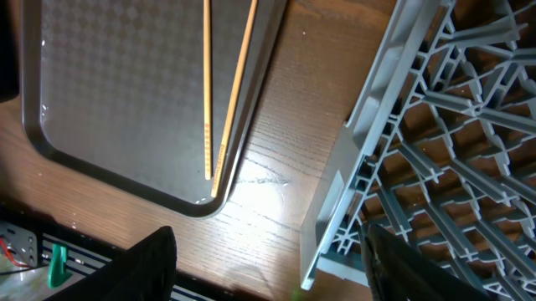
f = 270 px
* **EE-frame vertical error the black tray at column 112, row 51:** Up: 1.7 inches
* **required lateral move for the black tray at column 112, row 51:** Left
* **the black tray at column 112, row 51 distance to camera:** 12.8 inches
